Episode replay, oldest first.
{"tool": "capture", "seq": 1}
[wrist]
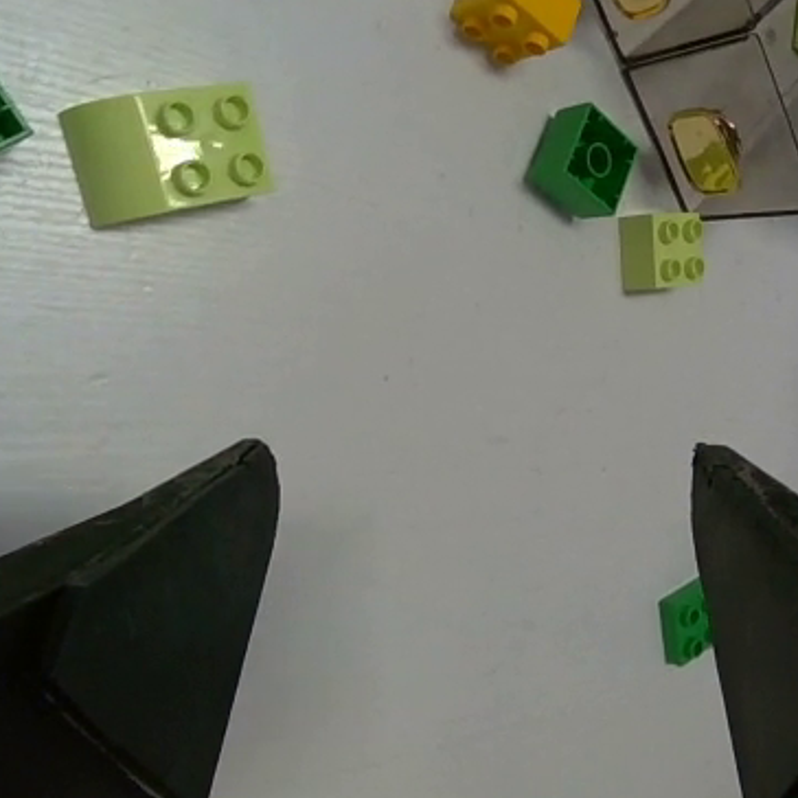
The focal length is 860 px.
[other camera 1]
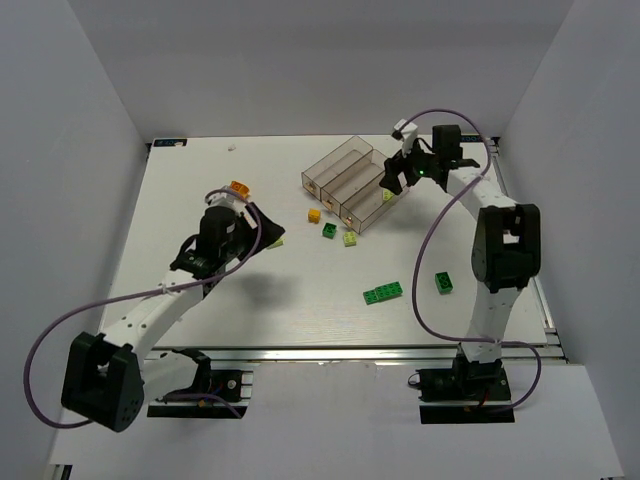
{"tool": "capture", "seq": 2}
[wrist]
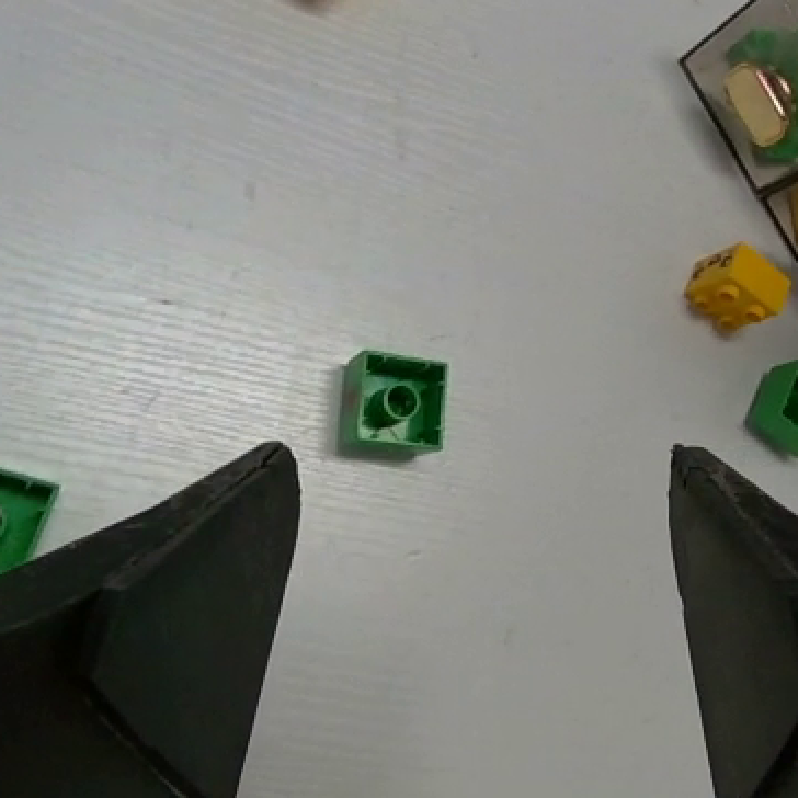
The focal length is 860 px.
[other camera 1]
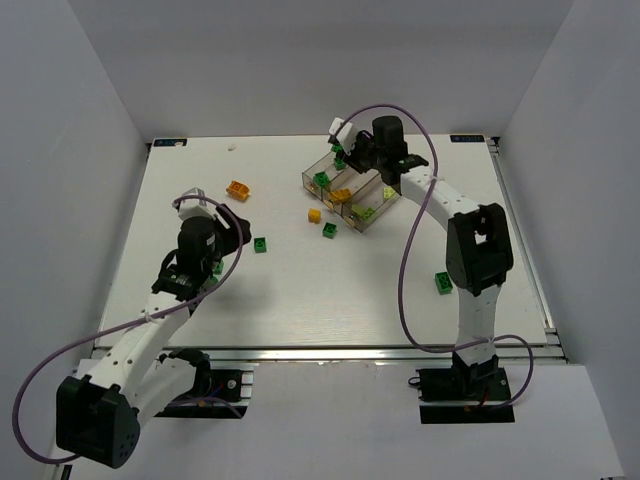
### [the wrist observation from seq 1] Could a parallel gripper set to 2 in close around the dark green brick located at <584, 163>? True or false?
True.

